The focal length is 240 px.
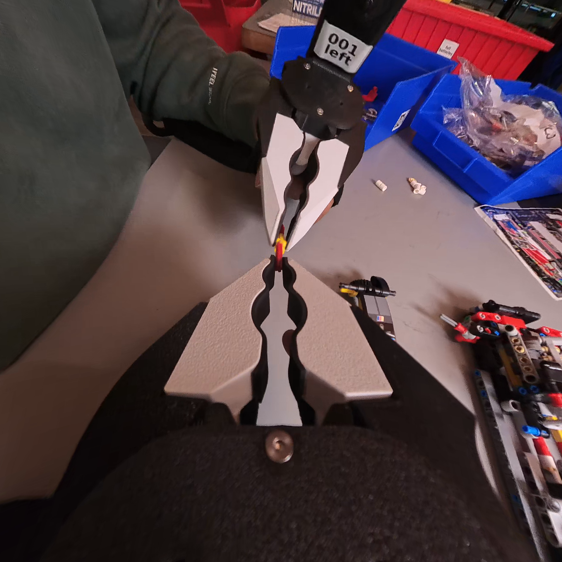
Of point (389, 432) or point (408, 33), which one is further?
point (408, 33)

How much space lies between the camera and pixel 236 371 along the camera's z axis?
69mm

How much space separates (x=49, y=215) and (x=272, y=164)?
16.5 cm

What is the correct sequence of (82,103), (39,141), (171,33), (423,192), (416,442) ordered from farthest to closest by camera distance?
1. (423,192)
2. (171,33)
3. (82,103)
4. (39,141)
5. (416,442)

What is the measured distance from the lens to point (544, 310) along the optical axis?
0.27m

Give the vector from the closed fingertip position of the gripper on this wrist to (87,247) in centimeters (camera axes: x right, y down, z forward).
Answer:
(-16.1, -1.3, 4.4)

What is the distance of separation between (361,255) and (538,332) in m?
0.17

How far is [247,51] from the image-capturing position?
1.983 feet

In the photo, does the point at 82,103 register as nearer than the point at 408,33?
Yes

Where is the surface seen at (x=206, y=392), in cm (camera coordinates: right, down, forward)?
(-2.0, 3.0, 6.4)

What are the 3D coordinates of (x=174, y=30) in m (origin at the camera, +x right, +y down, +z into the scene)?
(-0.127, -0.300, 0.282)

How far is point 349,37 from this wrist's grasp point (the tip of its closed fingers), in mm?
168

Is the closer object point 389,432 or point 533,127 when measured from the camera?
point 389,432

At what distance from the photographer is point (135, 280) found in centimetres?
20.4

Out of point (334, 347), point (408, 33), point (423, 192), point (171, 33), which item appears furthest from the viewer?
point (408, 33)

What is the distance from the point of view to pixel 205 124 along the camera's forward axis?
0.32 meters

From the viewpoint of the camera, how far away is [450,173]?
39.7 centimetres

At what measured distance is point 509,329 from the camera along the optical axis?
202mm

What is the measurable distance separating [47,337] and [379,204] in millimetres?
374

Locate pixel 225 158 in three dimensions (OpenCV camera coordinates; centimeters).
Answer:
(-7.3, -16.1, 31.0)

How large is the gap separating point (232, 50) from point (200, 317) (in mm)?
914

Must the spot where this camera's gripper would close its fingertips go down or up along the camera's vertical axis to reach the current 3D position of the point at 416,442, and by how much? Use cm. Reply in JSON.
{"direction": "down", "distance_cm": 5.1}

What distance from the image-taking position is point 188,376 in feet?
0.22

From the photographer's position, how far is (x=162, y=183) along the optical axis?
0.903ft

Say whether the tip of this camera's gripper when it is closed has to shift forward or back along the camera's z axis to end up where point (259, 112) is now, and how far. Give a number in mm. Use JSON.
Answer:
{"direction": "forward", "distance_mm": 27}

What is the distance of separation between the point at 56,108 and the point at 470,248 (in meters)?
0.44
